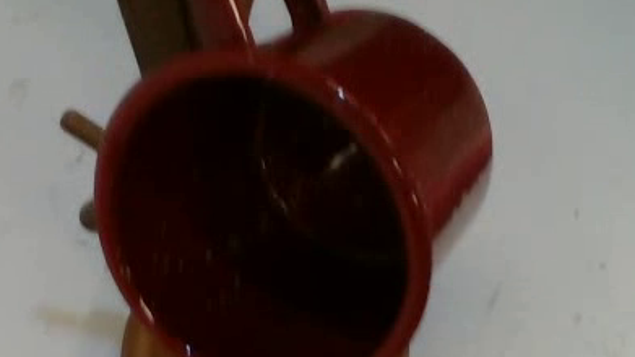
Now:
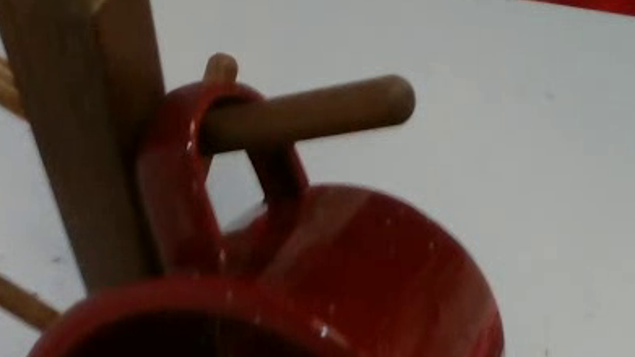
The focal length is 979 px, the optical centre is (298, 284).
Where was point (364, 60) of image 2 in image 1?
out of view
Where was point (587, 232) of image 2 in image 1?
[618, 106]
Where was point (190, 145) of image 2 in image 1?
out of view
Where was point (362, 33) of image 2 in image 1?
out of view
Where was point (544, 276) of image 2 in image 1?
[577, 147]
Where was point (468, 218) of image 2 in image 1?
[507, 97]
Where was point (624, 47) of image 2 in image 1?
out of view
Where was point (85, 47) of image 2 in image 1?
out of view
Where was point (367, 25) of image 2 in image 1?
out of view
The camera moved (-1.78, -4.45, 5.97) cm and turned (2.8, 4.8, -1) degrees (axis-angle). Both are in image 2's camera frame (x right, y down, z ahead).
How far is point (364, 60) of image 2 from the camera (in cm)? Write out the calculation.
Same point in image 1: out of view, so can't triangulate
Depth by eye ≈ 60.4 cm
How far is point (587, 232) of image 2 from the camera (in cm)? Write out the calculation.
Same point in image 1: (618, 106)
Lens distortion: small
Corrected for the turn = (618, 106) rotated by (-2.8, -4.8, 1) degrees = (530, 163)
Parallax in y = 163 − 232 = -69 px
Pixels from centre = 163 − 284 = -121 px
Depth = (focal length × move down − pixels from centre × move ahead) / parallax = (979 × (-4.45) − (-121) × 5.97) / (-69) = (-4356.55 − (-722.37)) / (-69) = -3634.18 / (-69) = 52.7 cm
